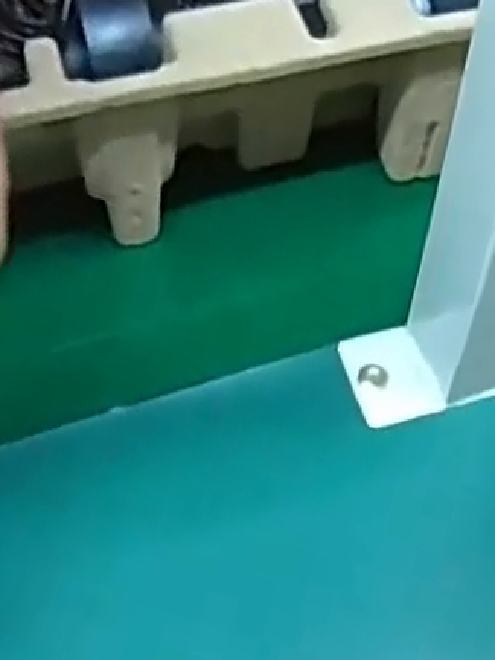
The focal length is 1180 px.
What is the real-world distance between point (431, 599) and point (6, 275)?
8.33 inches

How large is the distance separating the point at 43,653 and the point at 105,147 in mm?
184

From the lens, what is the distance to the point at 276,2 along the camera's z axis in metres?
0.43

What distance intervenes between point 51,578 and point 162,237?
0.508 ft

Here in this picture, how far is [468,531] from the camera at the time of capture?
426 mm

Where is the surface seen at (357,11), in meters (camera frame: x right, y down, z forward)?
(0.041, -0.118, 0.430)

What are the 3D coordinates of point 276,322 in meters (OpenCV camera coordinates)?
(0.012, -0.003, 0.480)

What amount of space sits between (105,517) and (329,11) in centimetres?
20.3

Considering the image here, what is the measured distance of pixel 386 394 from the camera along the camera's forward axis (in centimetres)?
45.5

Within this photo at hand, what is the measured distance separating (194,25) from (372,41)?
0.07m

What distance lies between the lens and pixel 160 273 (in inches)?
19.46

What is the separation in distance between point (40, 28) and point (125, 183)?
6.9 centimetres

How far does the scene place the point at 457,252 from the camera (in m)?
0.39

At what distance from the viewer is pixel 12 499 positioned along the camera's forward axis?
1.427 ft

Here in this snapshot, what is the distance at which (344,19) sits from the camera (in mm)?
427

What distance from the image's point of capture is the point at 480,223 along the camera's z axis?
363mm

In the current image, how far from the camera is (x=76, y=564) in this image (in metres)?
0.42

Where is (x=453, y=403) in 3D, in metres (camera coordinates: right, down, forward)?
(0.079, 0.028, 0.450)
